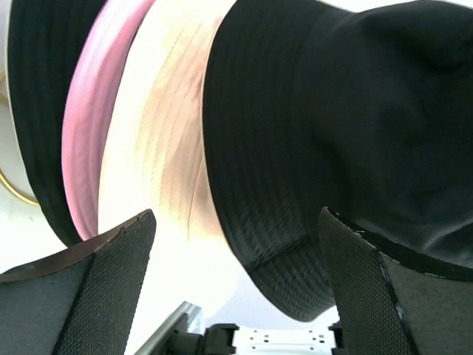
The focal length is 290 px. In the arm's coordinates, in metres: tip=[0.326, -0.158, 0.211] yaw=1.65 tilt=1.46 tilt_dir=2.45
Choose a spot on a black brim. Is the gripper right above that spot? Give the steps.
Black brim: at (37, 111)
Spot straight below the gripper: (101, 209)
Error right in the picture ≈ -0.004 m
Error up in the picture ≈ 0.054 m
Picture right, in the arm's axes = (cos(yaw), sin(yaw)) = (cos(1.65), sin(1.65)) = (-0.079, 0.997)
Picture up, in the arm's axes = (-sin(yaw), cos(yaw)) = (-0.997, -0.079)
Move = error right × picture right + error up × picture up = -0.004 × (-0.079, 0.997) + 0.054 × (-0.997, -0.079) = (-0.054, -0.008) m
Target = tip + move = (0.326, -0.158) + (-0.054, -0.008) = (0.272, -0.166) m
Length of the move = √((-0.054)² + (-0.008)²) = 0.055 m
Lined up (within 0.02 m)? 0.055 ≥ 0.02, so no
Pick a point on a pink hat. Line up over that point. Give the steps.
Pink hat: at (84, 126)
Spot straight below the gripper: (101, 209)
Error right in the picture ≈ -0.005 m
Error up in the picture ≈ 0.046 m
Picture right, in the arm's axes = (cos(yaw), sin(yaw)) = (cos(1.65), sin(1.65)) = (-0.079, 0.997)
Picture up, in the arm's axes = (-sin(yaw), cos(yaw)) = (-0.997, -0.079)
Move = error right × picture right + error up × picture up = -0.005 × (-0.079, 0.997) + 0.046 × (-0.997, -0.079) = (-0.045, -0.009) m
Target = tip + move = (0.326, -0.158) + (-0.045, -0.009) = (0.281, -0.167) m
Length of the move = √((-0.045)² + (-0.009)²) = 0.046 m
Lined up before the move (within 0.02 m)? 0.046 ≥ 0.02, so no
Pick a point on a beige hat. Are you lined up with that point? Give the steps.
Beige hat: at (162, 126)
Spot straight below the gripper: (101, 209)
Error right in the picture ≈ 0.018 m
Error up in the picture ≈ 0.047 m
Picture right, in the arm's axes = (cos(yaw), sin(yaw)) = (cos(1.65), sin(1.65)) = (-0.079, 0.997)
Picture up, in the arm's axes = (-sin(yaw), cos(yaw)) = (-0.997, -0.079)
Move = error right × picture right + error up × picture up = 0.018 × (-0.079, 0.997) + 0.047 × (-0.997, -0.079) = (-0.048, 0.014) m
Target = tip + move = (0.326, -0.158) + (-0.048, 0.014) = (0.278, -0.144) m
Length of the move = √((-0.048)² + 0.014²) = 0.050 m
Lined up (within 0.02 m)? 0.050 ≥ 0.02, so no
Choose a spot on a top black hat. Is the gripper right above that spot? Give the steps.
Top black hat: at (332, 126)
Spot straight below the gripper: (101, 209)
Error right in the picture ≈ 0.028 m
Error up in the picture ≈ 0.045 m
Picture right, in the arm's axes = (cos(yaw), sin(yaw)) = (cos(1.65), sin(1.65)) = (-0.079, 0.997)
Picture up, in the arm's axes = (-sin(yaw), cos(yaw)) = (-0.997, -0.079)
Move = error right × picture right + error up × picture up = 0.028 × (-0.079, 0.997) + 0.045 × (-0.997, -0.079) = (-0.047, 0.024) m
Target = tip + move = (0.326, -0.158) + (-0.047, 0.024) = (0.279, -0.134) m
Length of the move = √((-0.047)² + 0.024²) = 0.053 m
Lined up (within 0.02 m)? 0.053 ≥ 0.02, so no
